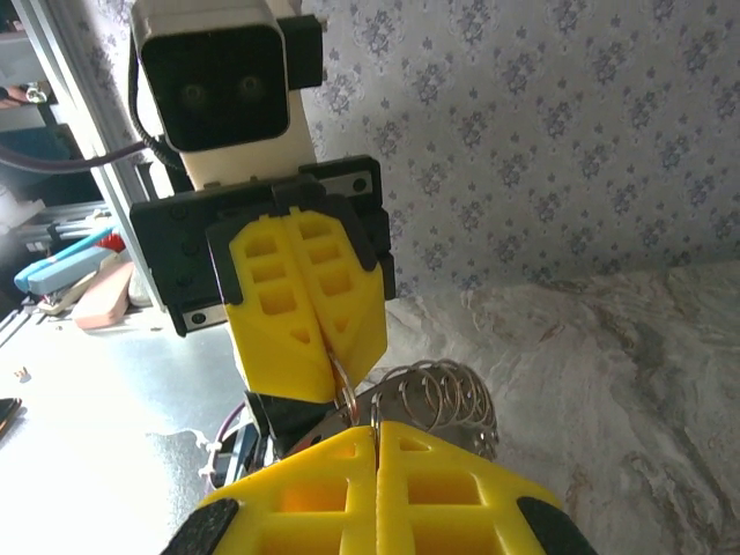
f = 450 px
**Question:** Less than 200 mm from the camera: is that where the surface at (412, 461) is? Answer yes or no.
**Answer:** yes

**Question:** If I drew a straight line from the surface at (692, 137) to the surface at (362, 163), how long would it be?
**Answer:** 647 mm

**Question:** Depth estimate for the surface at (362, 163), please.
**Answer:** 198 mm

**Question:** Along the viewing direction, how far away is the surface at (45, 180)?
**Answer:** 1117 mm

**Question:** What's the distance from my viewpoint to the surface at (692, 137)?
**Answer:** 631 mm

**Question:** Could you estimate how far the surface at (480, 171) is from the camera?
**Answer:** 646 mm

